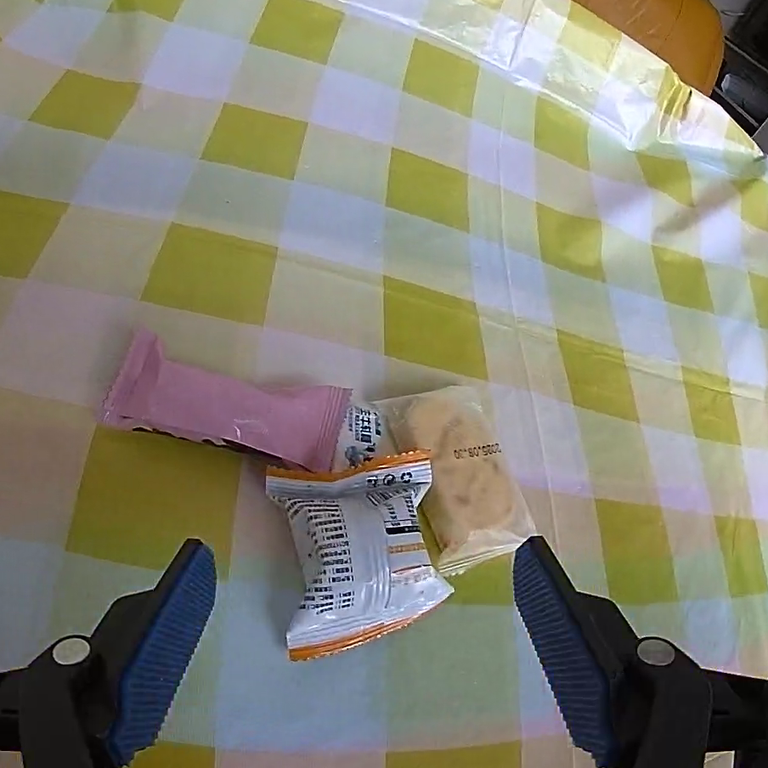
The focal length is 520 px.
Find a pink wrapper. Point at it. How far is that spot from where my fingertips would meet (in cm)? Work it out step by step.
Where the fingertips would meet: pixel (365, 552), depth ≈ 13.1 cm
Pink wrapper: pixel (195, 404), depth ≈ 17.5 cm
Ahead = object depth - fingertip depth = 17.5 - 13.1 = 4.4 cm
Right of the fingertips ≈ -5.9 cm
Down from the fingertips ≈ -3.9 cm
Total distance = √(ahead² + right² + down²) = √(4.4² + (-5.9)² + (-3.9)²) = 8.3 cm
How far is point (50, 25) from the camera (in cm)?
23.2
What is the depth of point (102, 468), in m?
0.17
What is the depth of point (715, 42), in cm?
90.6
